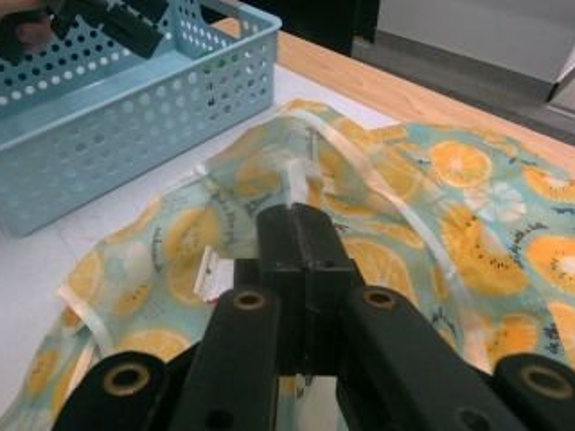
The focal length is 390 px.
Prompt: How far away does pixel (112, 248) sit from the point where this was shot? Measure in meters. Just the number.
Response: 0.222

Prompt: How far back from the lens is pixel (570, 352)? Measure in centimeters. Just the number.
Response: 22.8

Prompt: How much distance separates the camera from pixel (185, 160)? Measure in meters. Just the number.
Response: 0.357

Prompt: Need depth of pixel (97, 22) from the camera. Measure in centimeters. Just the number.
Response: 26.3

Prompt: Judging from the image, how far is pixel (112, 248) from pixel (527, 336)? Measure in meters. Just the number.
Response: 0.234

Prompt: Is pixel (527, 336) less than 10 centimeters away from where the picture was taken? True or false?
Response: False

